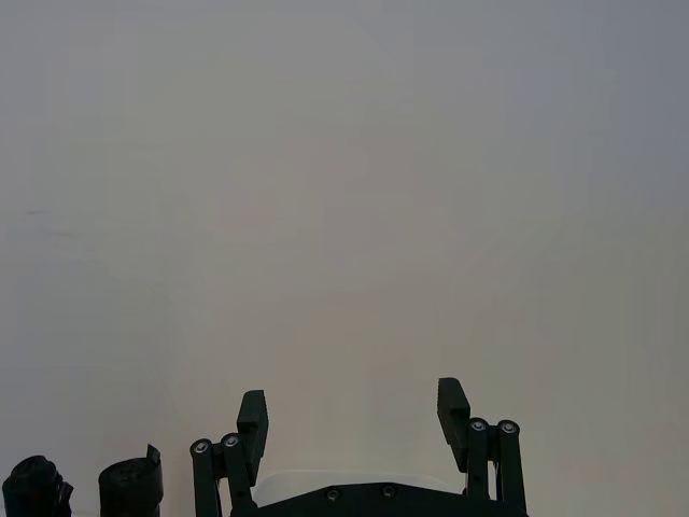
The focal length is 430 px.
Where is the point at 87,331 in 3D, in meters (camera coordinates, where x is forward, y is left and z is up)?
(0.480, 0.290, -0.082)

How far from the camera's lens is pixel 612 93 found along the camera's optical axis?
382mm

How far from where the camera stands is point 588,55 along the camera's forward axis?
38.1 cm

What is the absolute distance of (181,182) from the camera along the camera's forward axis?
44.3cm

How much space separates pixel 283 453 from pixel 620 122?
0.481m

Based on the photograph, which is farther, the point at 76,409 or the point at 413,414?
the point at 76,409

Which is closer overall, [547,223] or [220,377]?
[547,223]

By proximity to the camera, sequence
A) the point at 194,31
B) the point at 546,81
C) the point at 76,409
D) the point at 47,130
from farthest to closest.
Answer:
the point at 76,409 → the point at 47,130 → the point at 194,31 → the point at 546,81

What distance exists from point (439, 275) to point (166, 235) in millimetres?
291

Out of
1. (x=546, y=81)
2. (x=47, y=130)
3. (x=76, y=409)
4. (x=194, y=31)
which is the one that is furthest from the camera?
(x=76, y=409)

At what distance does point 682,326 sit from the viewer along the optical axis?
408 millimetres

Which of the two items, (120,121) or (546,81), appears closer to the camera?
(546,81)

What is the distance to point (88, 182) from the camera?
45.4cm

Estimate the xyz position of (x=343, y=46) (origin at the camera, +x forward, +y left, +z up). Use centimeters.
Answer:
(40.6, -0.2, 20.4)

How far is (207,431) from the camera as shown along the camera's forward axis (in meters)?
0.483

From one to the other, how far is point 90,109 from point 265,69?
7.59 inches

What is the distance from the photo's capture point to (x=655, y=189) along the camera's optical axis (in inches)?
15.38

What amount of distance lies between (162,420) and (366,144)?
385 mm

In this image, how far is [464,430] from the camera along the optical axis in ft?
0.461

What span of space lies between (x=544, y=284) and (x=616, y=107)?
6.90 inches

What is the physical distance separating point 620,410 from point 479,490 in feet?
1.321

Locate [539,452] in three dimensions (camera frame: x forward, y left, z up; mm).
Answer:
(445, -209, -205)

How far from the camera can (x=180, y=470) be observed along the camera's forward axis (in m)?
0.494
